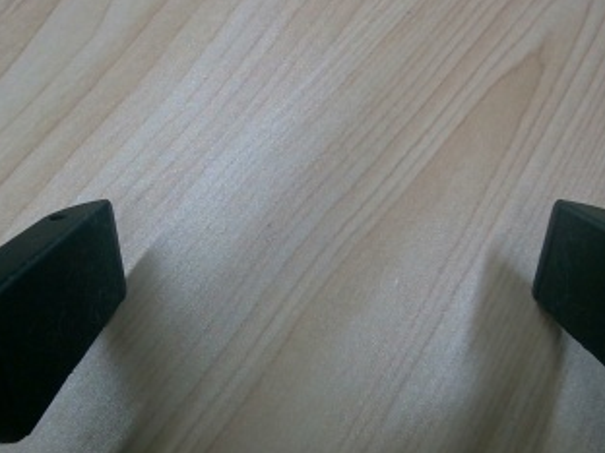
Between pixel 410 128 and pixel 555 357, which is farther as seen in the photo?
pixel 410 128

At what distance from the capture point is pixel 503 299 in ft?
0.31

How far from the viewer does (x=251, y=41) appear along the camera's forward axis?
0.12 m

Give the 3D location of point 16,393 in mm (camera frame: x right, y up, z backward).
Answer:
(-38, -22, -55)

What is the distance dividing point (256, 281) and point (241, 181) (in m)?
0.03

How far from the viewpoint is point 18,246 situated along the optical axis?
64 millimetres

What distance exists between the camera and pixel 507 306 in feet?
0.31

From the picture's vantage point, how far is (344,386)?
0.09 metres

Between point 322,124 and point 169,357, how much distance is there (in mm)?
68

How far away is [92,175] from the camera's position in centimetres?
10.5

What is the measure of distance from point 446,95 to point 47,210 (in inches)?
4.26

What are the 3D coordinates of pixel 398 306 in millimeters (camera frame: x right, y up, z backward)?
(21, -18, -94)

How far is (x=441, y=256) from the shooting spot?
99 millimetres

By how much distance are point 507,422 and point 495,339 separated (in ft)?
0.05

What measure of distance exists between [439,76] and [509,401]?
3.36 inches

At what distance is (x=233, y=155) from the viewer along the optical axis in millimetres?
108

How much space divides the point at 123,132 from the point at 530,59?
11.7 centimetres

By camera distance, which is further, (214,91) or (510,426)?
(214,91)

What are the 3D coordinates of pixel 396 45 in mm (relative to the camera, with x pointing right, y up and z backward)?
(28, 53, -123)

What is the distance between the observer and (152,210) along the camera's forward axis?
0.10 meters
